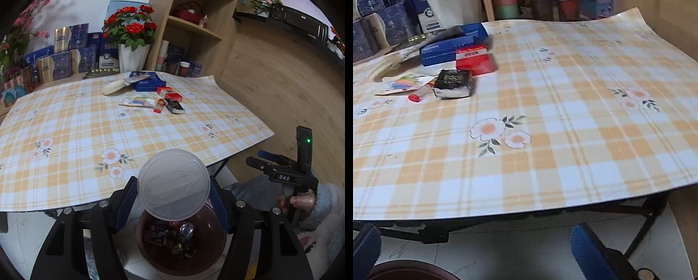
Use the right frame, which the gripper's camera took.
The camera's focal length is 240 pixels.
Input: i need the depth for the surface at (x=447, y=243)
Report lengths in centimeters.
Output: 65.1
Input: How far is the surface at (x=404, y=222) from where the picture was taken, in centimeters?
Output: 17.4
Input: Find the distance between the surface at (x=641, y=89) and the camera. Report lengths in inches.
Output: 12.3
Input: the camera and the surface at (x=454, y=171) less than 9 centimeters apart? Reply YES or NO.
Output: NO
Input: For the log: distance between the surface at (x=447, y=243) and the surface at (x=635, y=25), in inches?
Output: 34.3
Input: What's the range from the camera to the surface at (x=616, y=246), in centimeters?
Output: 60.3
